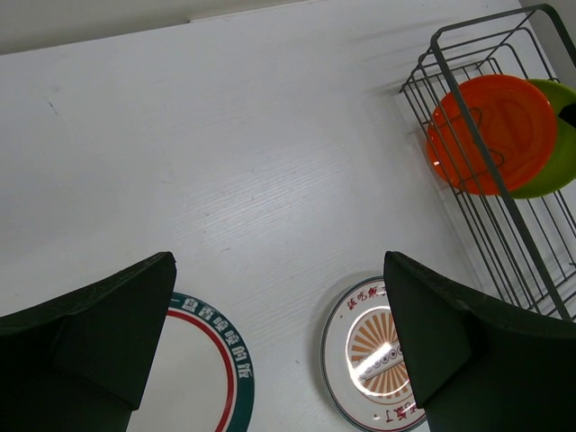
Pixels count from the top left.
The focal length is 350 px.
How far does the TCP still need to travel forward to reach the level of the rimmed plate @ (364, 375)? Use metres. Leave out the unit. 0.035
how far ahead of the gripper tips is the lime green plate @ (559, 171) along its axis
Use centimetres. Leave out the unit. 23.0
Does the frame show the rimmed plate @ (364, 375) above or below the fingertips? Below
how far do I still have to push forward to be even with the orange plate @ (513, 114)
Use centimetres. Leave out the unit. 27.8
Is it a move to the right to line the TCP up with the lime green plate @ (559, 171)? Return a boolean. True
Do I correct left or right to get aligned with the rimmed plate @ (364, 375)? right
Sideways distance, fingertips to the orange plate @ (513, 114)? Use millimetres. right: 273
